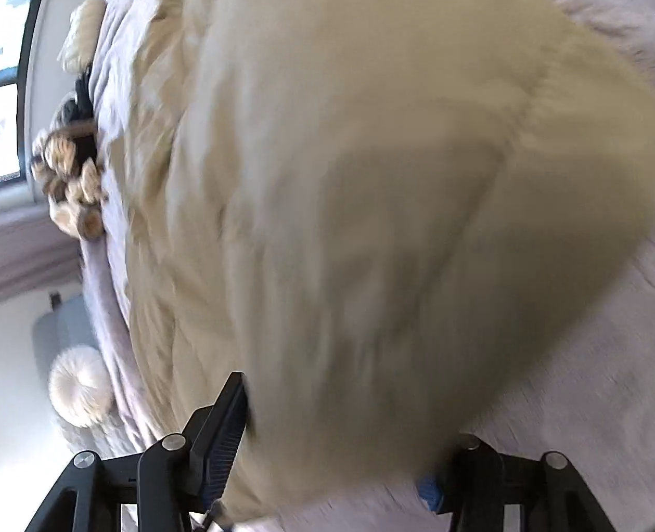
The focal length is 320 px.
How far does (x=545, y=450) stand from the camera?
0.083 m

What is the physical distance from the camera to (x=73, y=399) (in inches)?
34.55

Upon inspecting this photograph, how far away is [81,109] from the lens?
1.902 ft

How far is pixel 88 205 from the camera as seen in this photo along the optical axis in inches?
24.03

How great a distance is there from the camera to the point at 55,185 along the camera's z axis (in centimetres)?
61.0

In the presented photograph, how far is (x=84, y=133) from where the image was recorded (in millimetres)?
558

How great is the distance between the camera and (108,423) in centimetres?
94.3

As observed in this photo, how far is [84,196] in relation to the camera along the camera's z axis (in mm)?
594

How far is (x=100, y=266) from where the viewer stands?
0.649 metres
